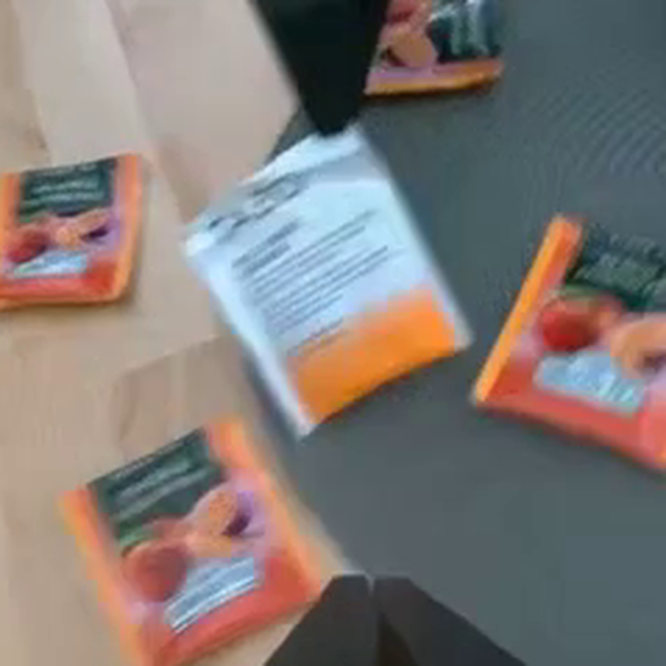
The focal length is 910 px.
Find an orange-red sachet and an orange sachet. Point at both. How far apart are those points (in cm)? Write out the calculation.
Orange-red sachet: at (622, 319), depth: about 28.8 cm
Orange sachet: at (202, 564), depth: about 28.3 cm
Gap in the image plane: about 15.5 cm
Depth gap = 28.8 - 28.3 = 0.5 cm
Distance = sqrt(gap in the image plane^2 + depth gap^2) = sqrt(15.5^2 + 0.5^2) = 15.5 cm
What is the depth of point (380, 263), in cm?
29.1
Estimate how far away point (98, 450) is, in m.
0.32
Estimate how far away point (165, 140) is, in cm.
38.0
